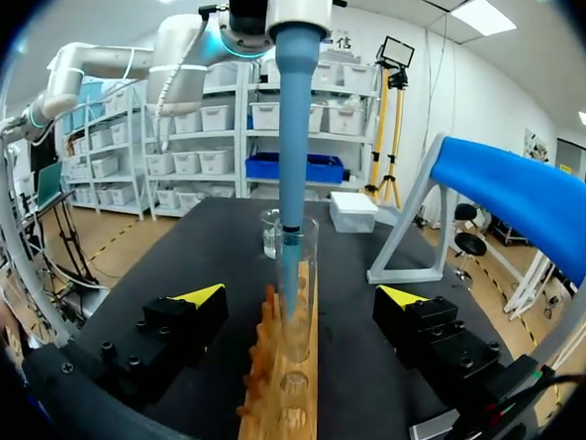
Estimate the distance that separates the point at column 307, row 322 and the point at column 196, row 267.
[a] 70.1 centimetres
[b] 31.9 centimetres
b
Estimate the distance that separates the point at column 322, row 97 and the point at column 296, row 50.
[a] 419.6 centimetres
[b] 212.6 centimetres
b
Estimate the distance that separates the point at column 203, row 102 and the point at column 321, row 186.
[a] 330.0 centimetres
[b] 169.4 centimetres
b
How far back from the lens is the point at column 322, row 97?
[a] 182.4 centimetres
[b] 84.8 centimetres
a
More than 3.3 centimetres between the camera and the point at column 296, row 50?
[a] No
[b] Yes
b
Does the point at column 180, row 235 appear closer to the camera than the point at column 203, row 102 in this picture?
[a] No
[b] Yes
b
